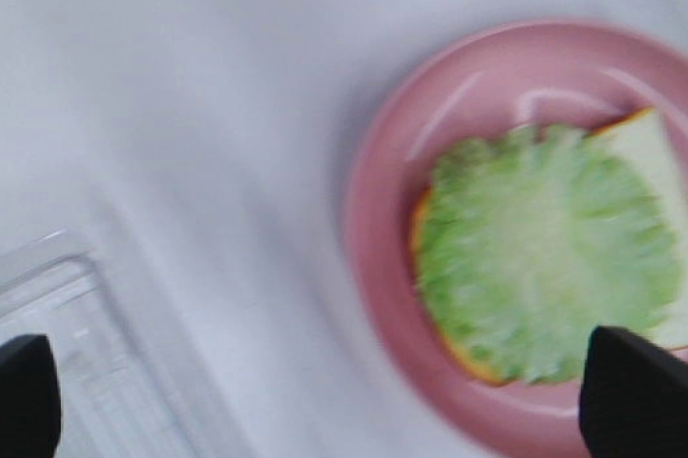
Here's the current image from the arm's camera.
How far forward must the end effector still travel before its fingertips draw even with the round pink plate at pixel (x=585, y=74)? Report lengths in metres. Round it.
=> 0.21 metres
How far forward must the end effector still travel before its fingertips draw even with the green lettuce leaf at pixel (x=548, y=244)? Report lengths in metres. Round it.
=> 0.16 metres
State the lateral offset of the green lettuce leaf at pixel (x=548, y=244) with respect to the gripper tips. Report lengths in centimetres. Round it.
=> right: 10 centimetres
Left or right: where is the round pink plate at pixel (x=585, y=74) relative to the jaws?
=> right
